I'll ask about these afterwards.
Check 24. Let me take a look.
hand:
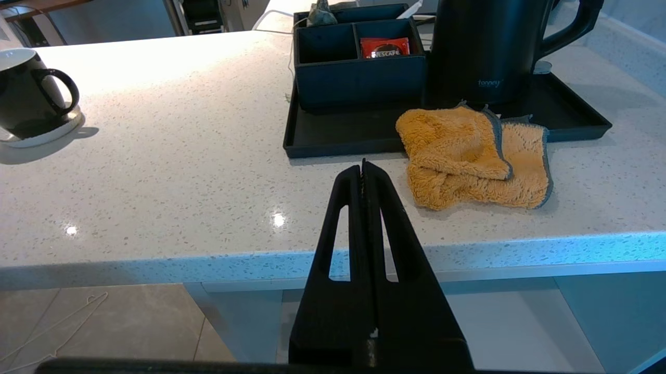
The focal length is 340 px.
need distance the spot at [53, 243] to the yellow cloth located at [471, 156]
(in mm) about 375mm
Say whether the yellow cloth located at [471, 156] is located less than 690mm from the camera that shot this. yes
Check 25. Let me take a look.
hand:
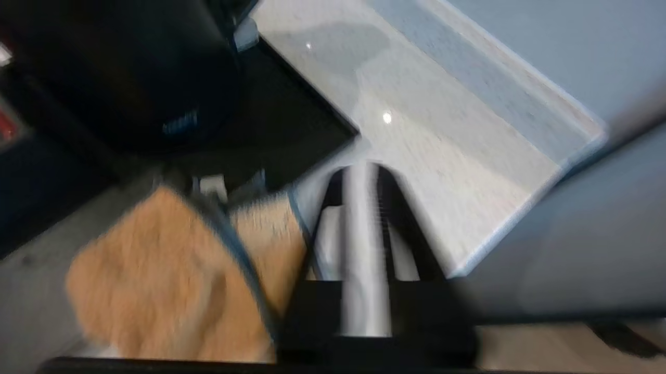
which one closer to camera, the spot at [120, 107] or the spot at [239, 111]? the spot at [120, 107]
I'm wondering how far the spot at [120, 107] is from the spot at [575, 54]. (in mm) about 316mm
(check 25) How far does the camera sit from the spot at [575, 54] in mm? about 241mm
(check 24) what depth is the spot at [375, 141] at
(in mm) about 341mm
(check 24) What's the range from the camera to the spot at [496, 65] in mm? about 382mm
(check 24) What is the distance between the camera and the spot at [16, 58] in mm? about 387mm
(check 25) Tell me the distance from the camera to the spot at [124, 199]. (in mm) about 233mm
